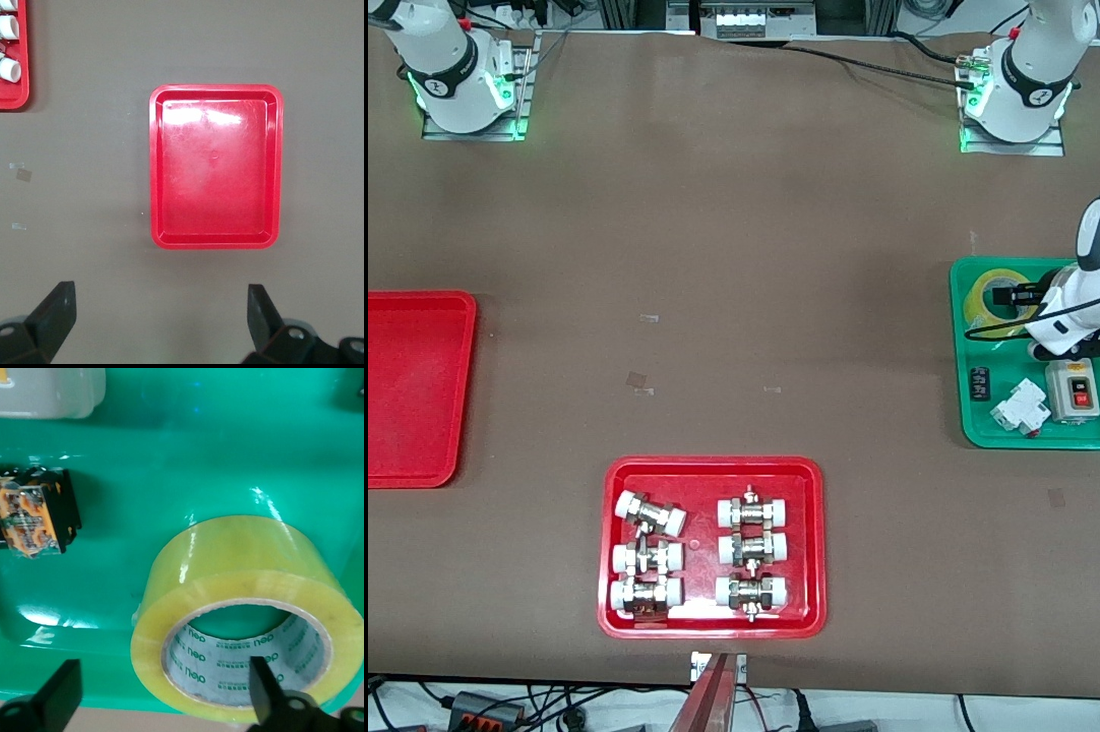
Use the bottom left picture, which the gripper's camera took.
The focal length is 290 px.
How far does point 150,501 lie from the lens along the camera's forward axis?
5.85 inches

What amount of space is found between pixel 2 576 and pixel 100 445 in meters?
0.106

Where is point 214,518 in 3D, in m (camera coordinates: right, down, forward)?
(0.017, -0.016, 0.152)

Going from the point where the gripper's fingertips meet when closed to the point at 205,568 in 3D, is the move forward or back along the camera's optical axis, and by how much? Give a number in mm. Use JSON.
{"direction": "back", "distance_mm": 43}

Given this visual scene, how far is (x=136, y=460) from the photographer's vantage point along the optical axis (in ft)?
0.451

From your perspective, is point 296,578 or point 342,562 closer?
point 296,578

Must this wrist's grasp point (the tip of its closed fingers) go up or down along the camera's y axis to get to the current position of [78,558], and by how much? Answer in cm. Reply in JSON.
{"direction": "up", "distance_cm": 5.9}

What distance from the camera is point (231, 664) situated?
7.19 inches

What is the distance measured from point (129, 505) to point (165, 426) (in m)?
0.043

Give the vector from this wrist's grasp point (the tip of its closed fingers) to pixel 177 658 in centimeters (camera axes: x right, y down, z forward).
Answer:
(0.6, -0.4, -0.2)

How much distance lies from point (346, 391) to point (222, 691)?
0.524 ft

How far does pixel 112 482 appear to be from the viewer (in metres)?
0.144

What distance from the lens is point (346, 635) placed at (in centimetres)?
12.7

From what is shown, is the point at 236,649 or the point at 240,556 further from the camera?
the point at 236,649

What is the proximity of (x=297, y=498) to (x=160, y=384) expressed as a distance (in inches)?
3.21

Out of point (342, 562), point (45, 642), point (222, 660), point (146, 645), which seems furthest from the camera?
point (45, 642)

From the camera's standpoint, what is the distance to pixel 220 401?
12.2 cm

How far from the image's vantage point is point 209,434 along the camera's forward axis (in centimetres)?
13.0

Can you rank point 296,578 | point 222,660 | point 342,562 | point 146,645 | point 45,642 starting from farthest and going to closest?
point 45,642, point 222,660, point 342,562, point 146,645, point 296,578

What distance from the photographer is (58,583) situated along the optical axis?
0.179 metres

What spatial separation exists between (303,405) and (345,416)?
0.73 inches

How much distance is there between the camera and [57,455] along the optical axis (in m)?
0.138

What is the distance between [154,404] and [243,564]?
7.7cm

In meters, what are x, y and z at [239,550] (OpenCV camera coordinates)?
(0.024, 0.000, 0.126)

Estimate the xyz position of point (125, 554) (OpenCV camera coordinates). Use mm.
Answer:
(-32, 3, 166)

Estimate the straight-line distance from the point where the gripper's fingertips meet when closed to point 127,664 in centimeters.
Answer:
5.6

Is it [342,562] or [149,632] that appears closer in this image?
[149,632]
